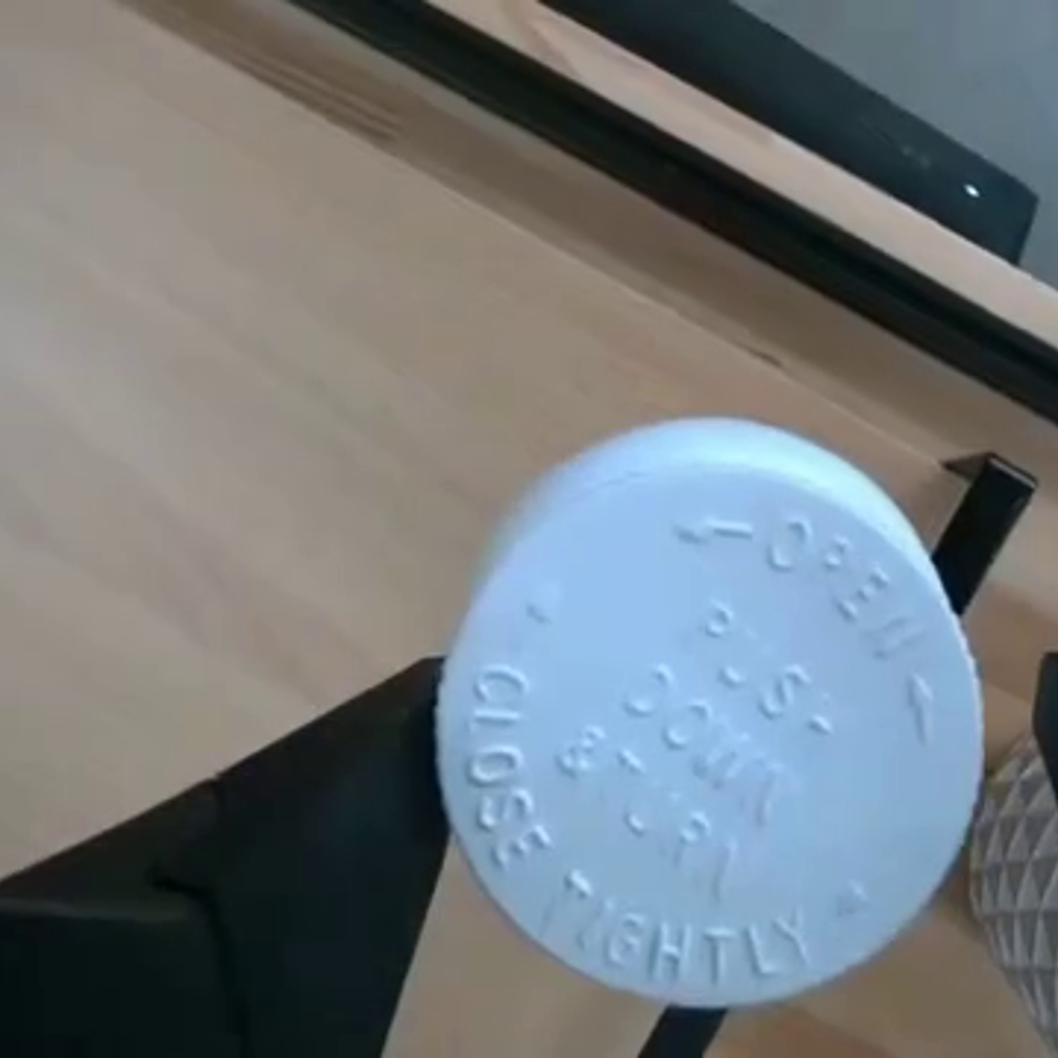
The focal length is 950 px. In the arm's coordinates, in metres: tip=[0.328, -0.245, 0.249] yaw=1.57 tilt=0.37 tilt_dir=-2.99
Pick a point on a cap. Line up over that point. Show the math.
Cap: at (712, 706)
Spot straight below the gripper: (764, 692)
Offset right in the picture ≈ -0.006 m
Offset up in the picture ≈ 0.001 m
Picture right, in the arm's axes = (cos(yaw), sin(yaw)) = (cos(1.57), sin(1.57)) = (0.001, 1.000)
Picture up, in the arm's axes = (-sin(yaw), cos(yaw)) = (-1.000, 0.001)
Move = offset right · picture right + offset up · picture up = -0.006 · (0.001, 1.000) + 0.001 · (-1.000, 0.001) = (-0.001, -0.006) m
New position = tip + move = (0.328, -0.245) + (-0.001, -0.006) = (0.327, -0.251) m
Distance to move = √((-0.001)² + (-0.006)²) = 0.006 m
Already lined up (within 0.02 m)? 0.006 < 0.02, so yes
